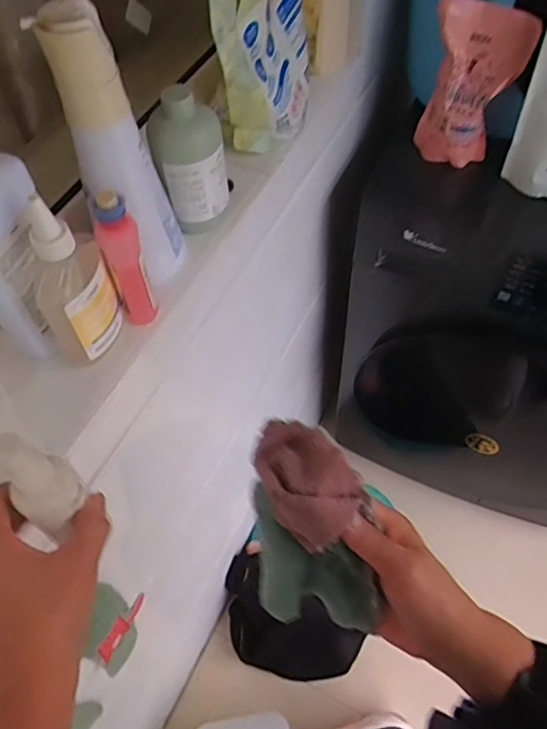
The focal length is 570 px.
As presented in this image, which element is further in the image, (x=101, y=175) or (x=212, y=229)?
(x=212, y=229)

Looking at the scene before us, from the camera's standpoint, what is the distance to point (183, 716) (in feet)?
3.826

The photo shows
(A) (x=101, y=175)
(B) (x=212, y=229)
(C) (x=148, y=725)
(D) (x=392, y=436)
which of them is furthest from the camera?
(D) (x=392, y=436)

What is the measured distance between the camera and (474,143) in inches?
32.05

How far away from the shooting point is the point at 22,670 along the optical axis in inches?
12.03

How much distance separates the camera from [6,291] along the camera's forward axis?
0.453 metres

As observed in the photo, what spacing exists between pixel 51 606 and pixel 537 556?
6.070 feet

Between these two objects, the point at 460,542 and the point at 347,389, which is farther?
the point at 460,542

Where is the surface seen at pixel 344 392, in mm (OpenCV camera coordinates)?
(152, 59, 1210)

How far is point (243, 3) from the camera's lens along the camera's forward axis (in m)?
0.524

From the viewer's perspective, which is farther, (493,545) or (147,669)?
(493,545)

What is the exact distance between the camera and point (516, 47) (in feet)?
2.319

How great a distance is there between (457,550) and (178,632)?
3.976ft

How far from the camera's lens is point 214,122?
1.773 ft

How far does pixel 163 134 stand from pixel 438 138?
451 millimetres

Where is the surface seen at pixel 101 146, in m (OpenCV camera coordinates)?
(-0.142, -0.180, 0.469)

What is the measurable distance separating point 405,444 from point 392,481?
0.668 m

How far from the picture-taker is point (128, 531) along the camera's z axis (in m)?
1.114

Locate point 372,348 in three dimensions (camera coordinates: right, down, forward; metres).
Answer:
(0.185, -0.030, 1.060)

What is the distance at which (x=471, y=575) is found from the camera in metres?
2.035

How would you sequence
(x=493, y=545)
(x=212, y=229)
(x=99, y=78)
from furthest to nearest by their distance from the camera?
(x=493, y=545), (x=212, y=229), (x=99, y=78)

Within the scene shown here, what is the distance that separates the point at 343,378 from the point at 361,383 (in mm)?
135

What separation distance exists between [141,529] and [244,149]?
758 millimetres
